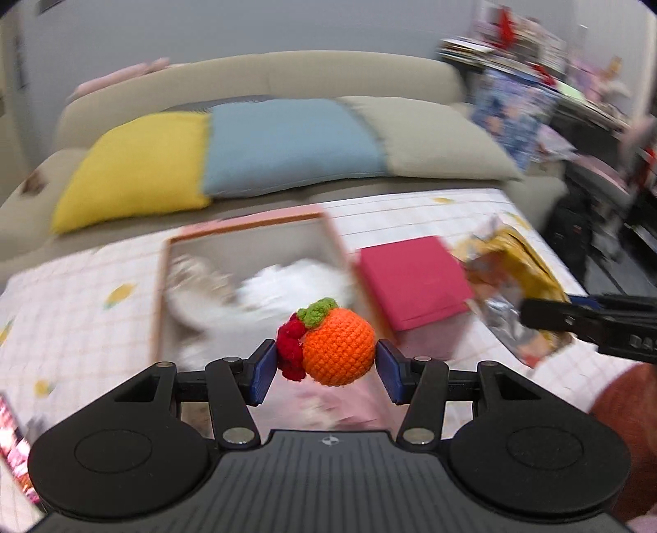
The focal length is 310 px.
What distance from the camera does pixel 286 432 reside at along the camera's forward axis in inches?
2.42

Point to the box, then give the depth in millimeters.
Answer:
(246, 229), 369 millimeters

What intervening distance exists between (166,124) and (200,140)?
0.144 meters

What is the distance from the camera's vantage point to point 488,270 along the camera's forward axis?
0.177m

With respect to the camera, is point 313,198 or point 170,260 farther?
point 313,198

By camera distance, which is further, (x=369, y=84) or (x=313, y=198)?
(x=369, y=84)

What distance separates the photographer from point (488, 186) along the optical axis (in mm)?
752

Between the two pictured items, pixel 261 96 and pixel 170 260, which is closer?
pixel 170 260

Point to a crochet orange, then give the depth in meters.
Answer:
(338,347), 0.136 meters

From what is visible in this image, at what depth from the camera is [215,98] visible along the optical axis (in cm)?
99.1

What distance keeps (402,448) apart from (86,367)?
45.5 centimetres

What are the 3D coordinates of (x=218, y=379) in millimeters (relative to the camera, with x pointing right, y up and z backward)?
(-35, -33, -88)

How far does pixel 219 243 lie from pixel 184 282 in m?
0.072

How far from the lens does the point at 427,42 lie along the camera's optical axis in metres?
1.191

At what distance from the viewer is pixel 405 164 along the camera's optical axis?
0.641m

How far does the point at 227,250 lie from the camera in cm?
38.2

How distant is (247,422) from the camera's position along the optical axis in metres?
0.066

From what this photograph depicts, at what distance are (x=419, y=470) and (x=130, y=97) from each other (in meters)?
1.388

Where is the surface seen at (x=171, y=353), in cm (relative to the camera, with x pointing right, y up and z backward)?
(-16.3, -8.0, -27.6)
